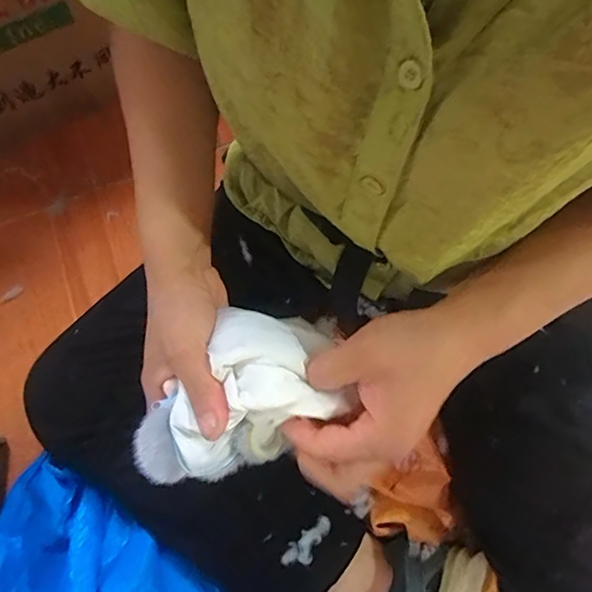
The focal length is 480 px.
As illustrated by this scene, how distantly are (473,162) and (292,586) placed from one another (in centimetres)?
45.2

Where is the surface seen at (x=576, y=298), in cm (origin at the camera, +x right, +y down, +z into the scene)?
(17.3, 0.0, 31.1)

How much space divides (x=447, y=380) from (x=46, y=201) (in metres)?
0.620

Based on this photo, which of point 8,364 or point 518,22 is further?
point 8,364

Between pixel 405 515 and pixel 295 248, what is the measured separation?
289mm

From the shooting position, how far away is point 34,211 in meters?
0.671

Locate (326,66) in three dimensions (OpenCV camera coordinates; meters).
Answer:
(0.014, -0.105, 0.212)

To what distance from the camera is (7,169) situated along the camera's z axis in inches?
26.34

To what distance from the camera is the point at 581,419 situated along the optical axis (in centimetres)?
43.6

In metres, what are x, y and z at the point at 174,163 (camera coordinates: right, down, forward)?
(-0.087, -0.095, 0.331)

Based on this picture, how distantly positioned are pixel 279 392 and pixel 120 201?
0.480 metres

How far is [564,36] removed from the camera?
18.6 centimetres

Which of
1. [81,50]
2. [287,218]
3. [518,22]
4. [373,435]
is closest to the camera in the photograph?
[518,22]

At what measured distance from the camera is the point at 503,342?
306mm

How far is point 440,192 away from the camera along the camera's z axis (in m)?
0.244

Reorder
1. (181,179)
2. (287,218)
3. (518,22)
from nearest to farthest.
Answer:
1. (518,22)
2. (181,179)
3. (287,218)

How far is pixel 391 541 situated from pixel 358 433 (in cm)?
28.7

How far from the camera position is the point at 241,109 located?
0.816 feet

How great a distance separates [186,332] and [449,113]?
0.650ft

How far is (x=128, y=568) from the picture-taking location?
49.6 centimetres

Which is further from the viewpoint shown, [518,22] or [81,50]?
[81,50]

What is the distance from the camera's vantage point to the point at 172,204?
328mm

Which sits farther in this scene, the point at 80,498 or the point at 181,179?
the point at 80,498
